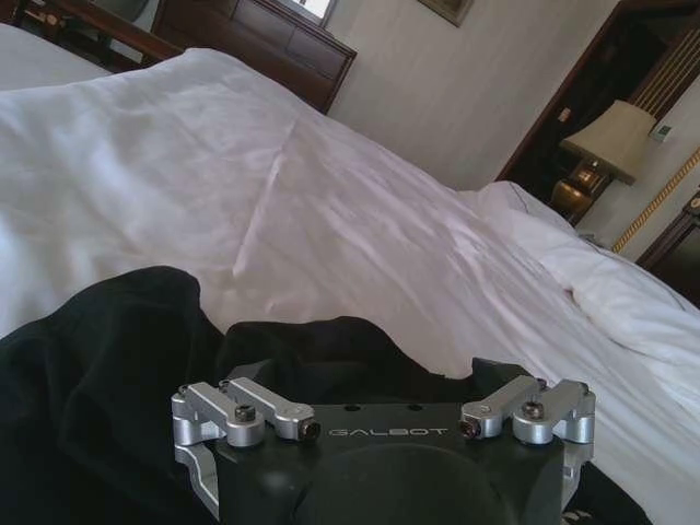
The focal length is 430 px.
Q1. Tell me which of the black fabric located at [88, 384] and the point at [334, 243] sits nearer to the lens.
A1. the black fabric located at [88, 384]

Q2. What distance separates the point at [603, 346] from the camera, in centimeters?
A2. about 75.3 cm

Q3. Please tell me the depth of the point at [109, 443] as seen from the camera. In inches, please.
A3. about 6.0 in

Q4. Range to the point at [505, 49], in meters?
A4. about 3.155 m

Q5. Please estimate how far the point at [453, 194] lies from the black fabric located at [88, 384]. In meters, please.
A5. about 1.406 m

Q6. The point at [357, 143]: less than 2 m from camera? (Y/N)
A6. Y

